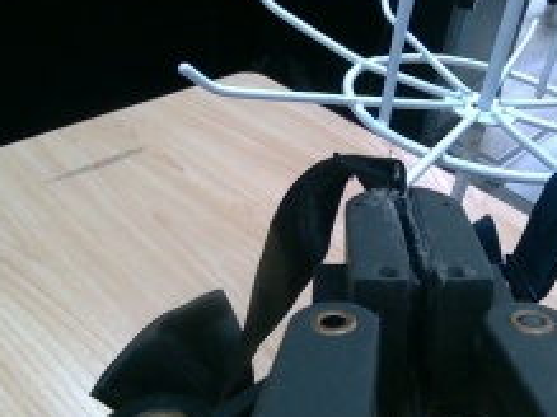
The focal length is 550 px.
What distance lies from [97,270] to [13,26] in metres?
0.747

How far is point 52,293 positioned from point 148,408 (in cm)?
35.4

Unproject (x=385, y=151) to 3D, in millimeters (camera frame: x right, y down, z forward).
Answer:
(110, -58, 555)

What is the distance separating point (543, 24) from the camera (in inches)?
113.37

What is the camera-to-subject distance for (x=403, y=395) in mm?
81

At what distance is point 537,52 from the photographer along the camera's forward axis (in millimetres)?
2528

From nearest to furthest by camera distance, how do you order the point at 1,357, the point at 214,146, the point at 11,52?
the point at 1,357, the point at 214,146, the point at 11,52

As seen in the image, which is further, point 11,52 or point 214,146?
point 11,52

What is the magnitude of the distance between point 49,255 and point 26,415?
12.9 centimetres

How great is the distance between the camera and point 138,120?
22.52 inches

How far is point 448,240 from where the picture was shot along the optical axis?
0.087m

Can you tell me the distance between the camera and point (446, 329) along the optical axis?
76 mm

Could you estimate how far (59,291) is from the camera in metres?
0.389

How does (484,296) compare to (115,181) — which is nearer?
(484,296)

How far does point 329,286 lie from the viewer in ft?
0.292

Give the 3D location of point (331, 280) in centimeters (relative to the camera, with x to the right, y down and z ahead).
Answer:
(0.9, 1.2, 9.0)

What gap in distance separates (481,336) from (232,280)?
33.8 centimetres

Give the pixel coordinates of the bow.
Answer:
[171, 354]
